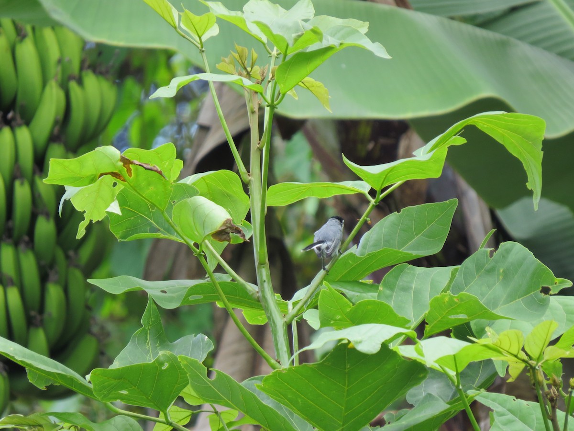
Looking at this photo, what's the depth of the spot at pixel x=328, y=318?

3.5 ft.

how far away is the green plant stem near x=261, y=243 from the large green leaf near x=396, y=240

0.7 ft.

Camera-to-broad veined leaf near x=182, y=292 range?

4.2 ft.

